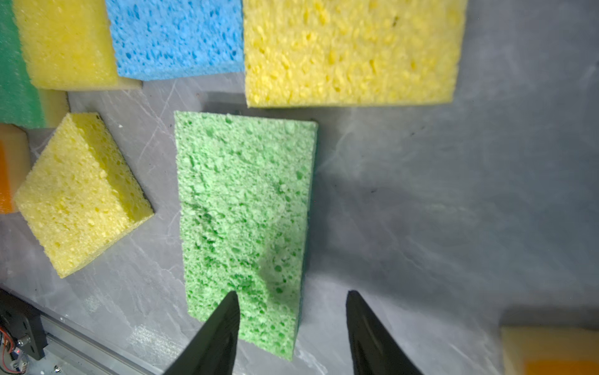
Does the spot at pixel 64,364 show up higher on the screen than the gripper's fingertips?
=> no
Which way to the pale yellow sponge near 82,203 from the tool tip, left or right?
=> left
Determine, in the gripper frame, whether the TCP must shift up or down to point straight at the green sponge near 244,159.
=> up
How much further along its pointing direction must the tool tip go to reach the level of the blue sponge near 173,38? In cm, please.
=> 5.3 centimetres
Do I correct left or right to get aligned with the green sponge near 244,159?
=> left
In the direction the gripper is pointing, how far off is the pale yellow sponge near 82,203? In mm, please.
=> 64 millimetres
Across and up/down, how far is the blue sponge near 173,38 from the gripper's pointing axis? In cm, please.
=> 5.3 centimetres to the left, 9.9 centimetres up
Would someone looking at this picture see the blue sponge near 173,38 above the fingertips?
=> yes
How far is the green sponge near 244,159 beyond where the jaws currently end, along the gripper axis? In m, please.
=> 0.029 metres
